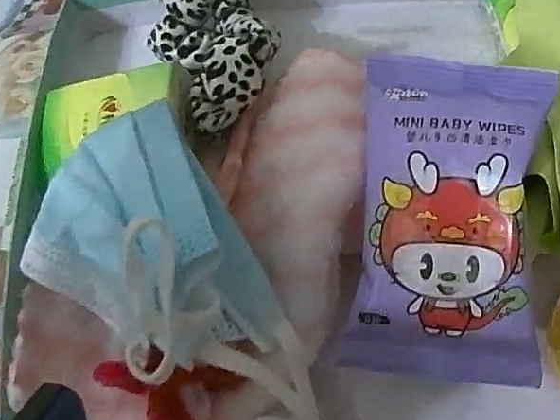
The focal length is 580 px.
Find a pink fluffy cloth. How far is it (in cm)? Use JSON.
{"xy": [302, 158], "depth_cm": 19.3}
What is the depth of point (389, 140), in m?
0.180
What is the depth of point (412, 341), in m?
0.171
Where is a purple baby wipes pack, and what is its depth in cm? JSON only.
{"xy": [447, 224], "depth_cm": 16.9}
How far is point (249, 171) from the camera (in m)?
0.212
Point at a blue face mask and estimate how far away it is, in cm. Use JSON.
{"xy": [141, 224], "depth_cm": 14.7}
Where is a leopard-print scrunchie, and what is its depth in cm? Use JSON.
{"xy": [212, 44], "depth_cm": 21.6}
